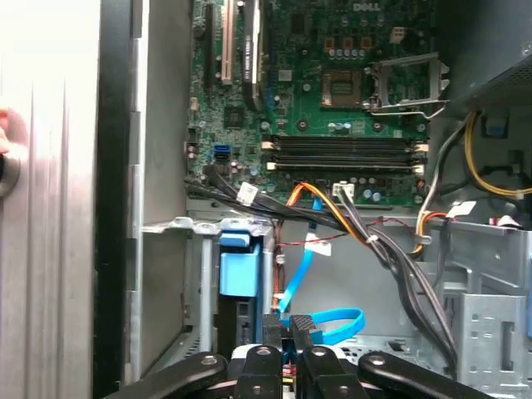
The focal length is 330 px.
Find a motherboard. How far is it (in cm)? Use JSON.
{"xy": [318, 91], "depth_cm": 33.7}
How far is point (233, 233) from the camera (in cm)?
20.5
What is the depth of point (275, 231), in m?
0.286
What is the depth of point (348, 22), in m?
0.332
